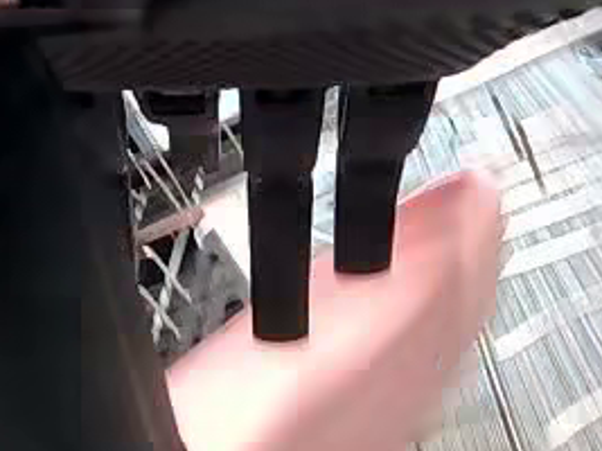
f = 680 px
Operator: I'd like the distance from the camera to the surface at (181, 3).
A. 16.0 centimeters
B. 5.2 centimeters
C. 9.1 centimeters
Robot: B.
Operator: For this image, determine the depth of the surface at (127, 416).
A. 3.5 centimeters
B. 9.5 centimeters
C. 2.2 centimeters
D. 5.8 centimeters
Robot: D.
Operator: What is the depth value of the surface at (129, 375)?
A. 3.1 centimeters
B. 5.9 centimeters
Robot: B.
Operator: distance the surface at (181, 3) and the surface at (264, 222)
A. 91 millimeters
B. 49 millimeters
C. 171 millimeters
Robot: A.
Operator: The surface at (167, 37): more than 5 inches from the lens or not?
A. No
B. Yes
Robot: A.
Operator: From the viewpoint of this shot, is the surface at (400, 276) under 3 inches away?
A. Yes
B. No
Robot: B.
